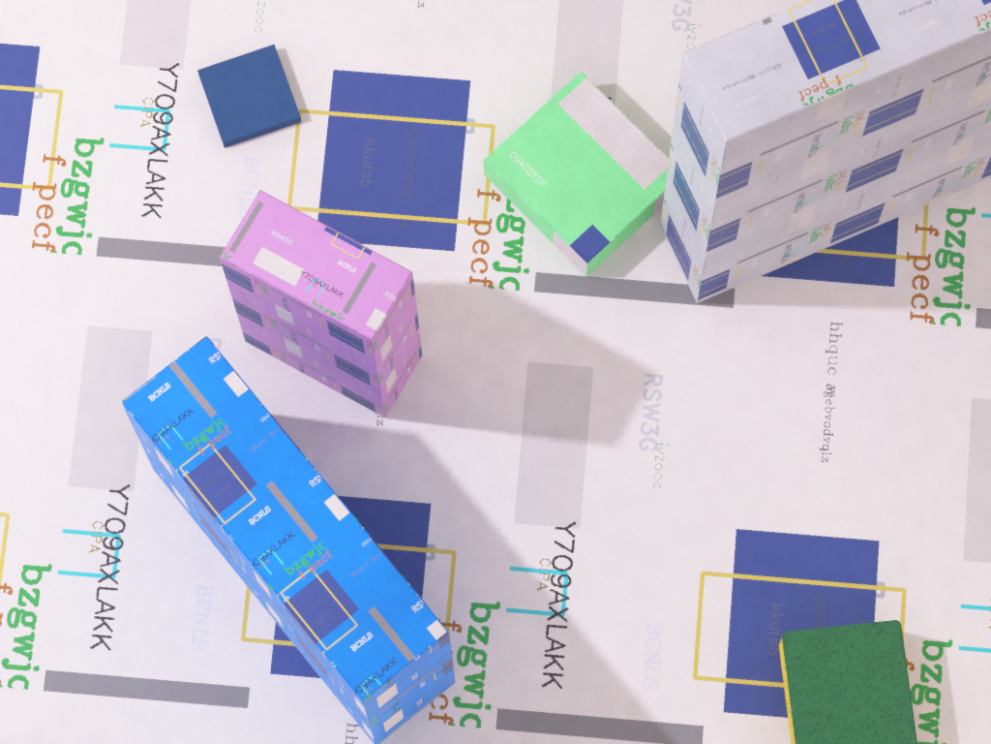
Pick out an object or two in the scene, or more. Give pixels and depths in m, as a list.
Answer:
- tile (249, 96): 1.936 m

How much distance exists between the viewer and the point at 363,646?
5.590 feet

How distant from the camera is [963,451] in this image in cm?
188.9

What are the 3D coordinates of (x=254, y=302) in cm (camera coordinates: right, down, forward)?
(-12.9, -3.7, 180.2)

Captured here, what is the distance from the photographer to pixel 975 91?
174.2 centimetres

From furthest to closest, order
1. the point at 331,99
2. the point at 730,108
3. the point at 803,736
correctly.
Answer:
1. the point at 331,99
2. the point at 803,736
3. the point at 730,108

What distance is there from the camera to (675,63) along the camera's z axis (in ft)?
6.39

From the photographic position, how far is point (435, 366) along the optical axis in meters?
1.90

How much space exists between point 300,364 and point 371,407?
46 millimetres

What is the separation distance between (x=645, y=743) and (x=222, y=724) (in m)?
0.23

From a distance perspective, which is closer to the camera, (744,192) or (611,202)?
(744,192)

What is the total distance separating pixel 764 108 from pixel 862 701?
0.36m

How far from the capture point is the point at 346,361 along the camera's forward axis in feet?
5.95

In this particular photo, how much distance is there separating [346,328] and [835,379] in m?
0.31

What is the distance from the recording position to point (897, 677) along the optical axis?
1.83m

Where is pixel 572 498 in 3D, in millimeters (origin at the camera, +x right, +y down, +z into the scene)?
(43, 71, 1884)

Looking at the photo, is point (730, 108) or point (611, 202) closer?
point (730, 108)

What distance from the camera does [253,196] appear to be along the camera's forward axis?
1.93 m
